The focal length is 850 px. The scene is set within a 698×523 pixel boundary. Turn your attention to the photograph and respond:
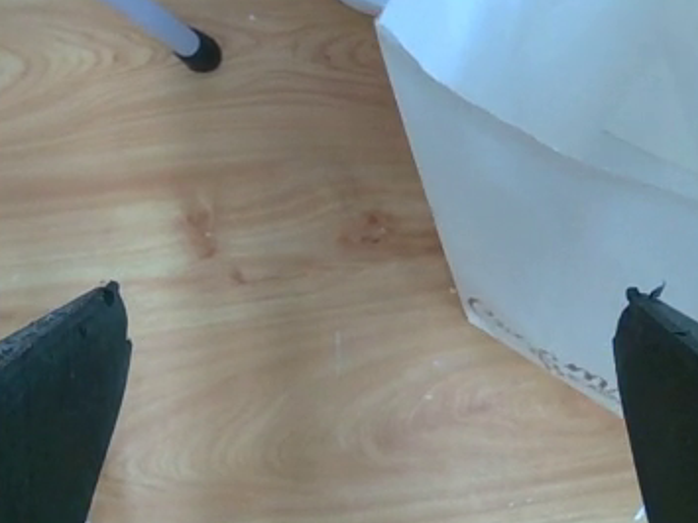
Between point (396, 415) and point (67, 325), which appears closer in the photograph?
point (67, 325)

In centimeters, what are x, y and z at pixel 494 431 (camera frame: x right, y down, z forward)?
(8.0, 9.2, 46.7)

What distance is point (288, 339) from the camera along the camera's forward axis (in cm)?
45.1

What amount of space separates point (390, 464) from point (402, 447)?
0.011 m

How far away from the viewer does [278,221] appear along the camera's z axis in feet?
1.486

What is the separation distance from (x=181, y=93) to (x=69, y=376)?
0.346 metres

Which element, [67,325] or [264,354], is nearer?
[67,325]

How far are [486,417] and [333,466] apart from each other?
87mm

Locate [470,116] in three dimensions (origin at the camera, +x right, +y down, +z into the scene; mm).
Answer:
(32, -38, 222)

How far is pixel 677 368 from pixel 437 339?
13.65 inches

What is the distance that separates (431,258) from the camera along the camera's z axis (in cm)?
46.7

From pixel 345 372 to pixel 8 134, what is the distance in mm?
211

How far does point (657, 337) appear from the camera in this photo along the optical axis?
0.126 m

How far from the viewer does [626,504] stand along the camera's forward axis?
0.478 m

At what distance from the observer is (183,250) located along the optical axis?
444 millimetres

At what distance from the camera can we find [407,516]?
457 mm

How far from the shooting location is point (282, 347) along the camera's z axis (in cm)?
45.0

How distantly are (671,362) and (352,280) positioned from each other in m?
0.340

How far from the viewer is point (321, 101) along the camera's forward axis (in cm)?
46.0

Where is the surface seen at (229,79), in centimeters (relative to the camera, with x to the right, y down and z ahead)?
(-6.4, -9.8, 45.2)
